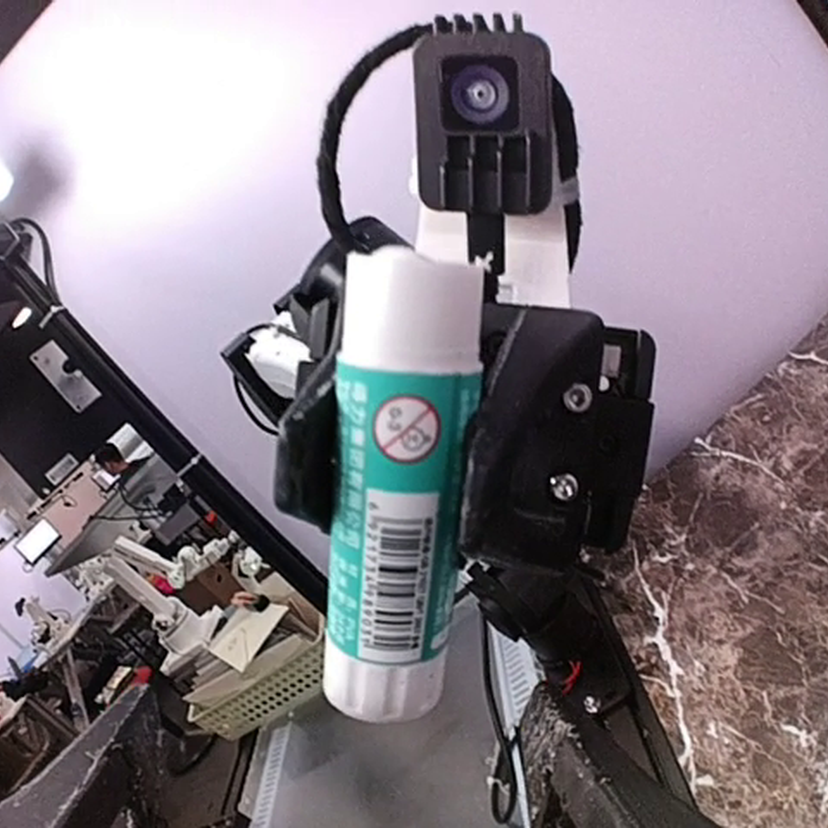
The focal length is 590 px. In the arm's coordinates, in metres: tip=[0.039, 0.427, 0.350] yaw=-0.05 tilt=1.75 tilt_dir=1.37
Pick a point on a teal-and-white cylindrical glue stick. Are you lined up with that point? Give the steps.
Teal-and-white cylindrical glue stick: pixel (407, 366)
Where the gripper would land, going straight down: (357, 728)
Error right in the image: about 0.047 m
Error up in the image: about 0.001 m
Image right, in the arm's axes = (cos(yaw), sin(yaw)) = (cos(-0.05), sin(-0.05)) = (0.999, -0.050)
Image up, in the arm's axes = (-sin(yaw), cos(yaw)) = (0.050, 0.999)
Move = error right * image right + error up * image up = 0.047 * (0.999, -0.050) + 0.001 * (0.050, 0.999) = (0.047, -0.001) m
New position = tip + move = (0.039, 0.427) + (0.047, -0.001) = (0.086, 0.426) m
Distance to move = sqrt(0.047^2 + (-0.001)^2) = 0.047 m
Lined up (within 0.02 m)? 0.047 >= 0.02, so no
